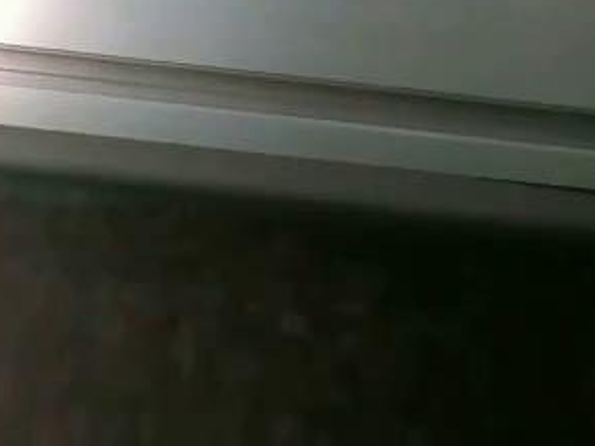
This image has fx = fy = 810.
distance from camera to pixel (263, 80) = 7.8 inches
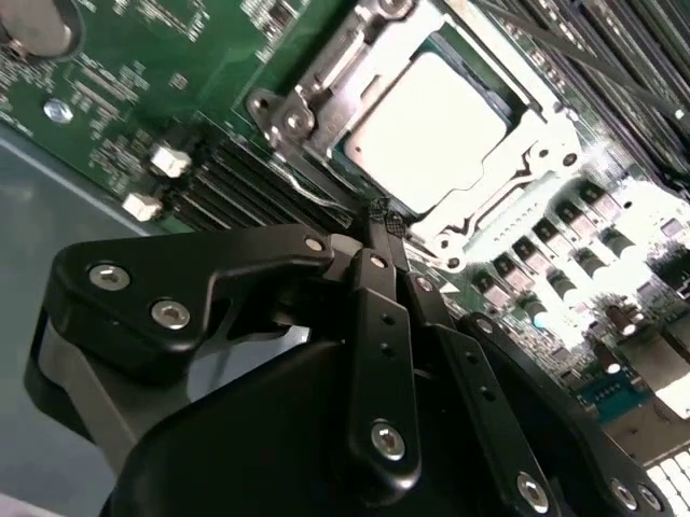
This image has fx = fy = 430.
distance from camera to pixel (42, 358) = 3.0 inches
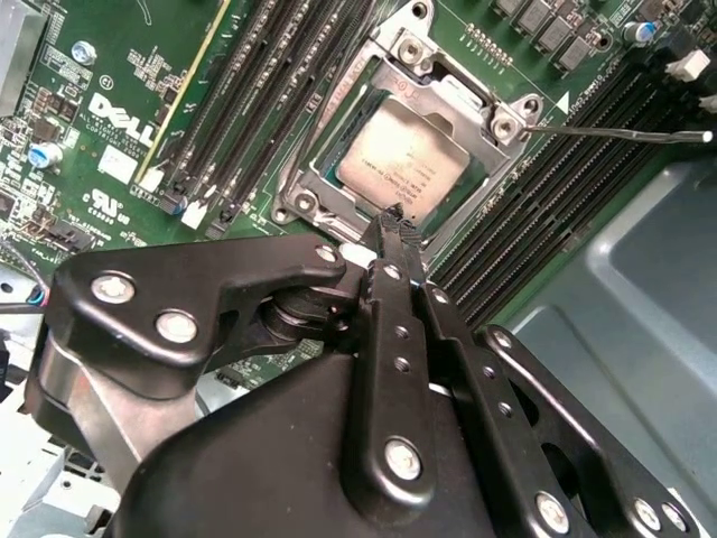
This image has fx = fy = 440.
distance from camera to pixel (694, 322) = 5.7 inches
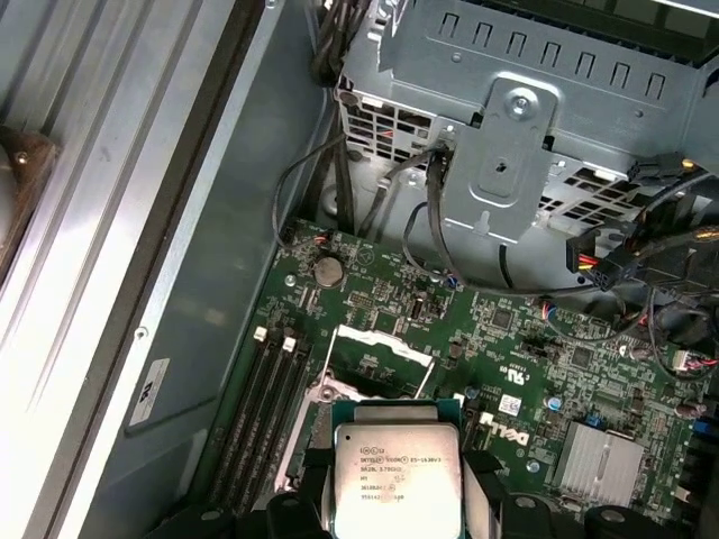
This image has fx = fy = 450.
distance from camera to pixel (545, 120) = 9.2 inches
